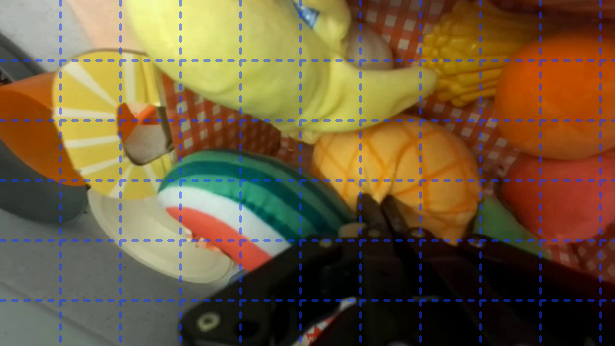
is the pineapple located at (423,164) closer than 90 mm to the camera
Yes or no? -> No
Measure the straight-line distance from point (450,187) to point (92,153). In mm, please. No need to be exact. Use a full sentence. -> The distance of point (450,187) from point (92,153) is about 171 mm.
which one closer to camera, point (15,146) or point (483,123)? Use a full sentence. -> Measured from the camera, the closer of point (15,146) and point (483,123) is point (483,123).
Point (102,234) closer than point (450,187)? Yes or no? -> No
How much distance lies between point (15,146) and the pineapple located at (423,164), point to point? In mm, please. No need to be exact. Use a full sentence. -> The 3D distance between point (15,146) and the pineapple located at (423,164) comes to 285 mm.
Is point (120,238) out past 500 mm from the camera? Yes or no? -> No
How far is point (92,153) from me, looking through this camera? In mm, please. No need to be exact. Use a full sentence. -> The range from the camera to point (92,153) is 171 mm.
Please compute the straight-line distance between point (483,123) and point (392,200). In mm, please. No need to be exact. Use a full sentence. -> The distance of point (483,123) from point (392,200) is about 97 mm.
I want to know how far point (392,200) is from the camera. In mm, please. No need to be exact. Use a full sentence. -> Point (392,200) is at a depth of 157 mm.
